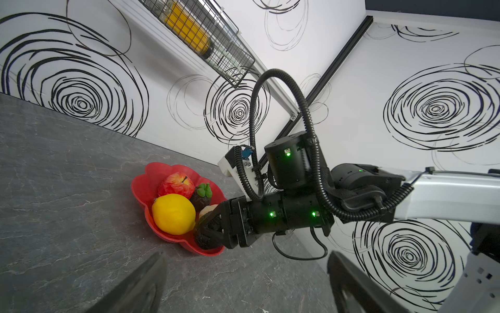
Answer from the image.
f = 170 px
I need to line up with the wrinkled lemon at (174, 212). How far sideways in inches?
5.4 inches left

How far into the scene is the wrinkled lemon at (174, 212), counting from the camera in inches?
13.1 inches

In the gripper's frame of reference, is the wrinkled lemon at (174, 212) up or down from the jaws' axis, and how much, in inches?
5.8 inches down

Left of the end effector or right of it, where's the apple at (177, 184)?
left

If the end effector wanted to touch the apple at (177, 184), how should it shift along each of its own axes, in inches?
5.9 inches left, 5.0 inches down, 10.1 inches forward

